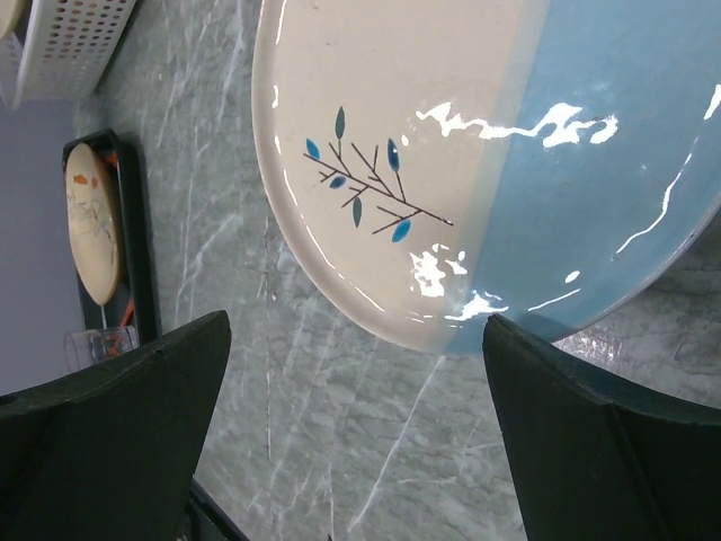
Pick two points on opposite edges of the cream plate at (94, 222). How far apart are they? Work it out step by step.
Real size ≈ 19.9 cm
Edge pixels: (88, 146), (99, 305)
Size in the image = √((99 - 88)² + (305 - 146)²) = 159 px
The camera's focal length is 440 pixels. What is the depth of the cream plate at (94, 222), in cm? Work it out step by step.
Depth = focal length × real size / size in the image = 440 × 19.9 / 159 = 55.1 cm
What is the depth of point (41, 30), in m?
0.399
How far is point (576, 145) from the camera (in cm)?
12.9
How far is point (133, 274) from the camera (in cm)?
48.3
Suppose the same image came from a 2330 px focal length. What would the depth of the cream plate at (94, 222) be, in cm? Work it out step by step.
Depth = focal length × real size / size in the image = 2330 × 19.9 / 159 = 291.6 cm
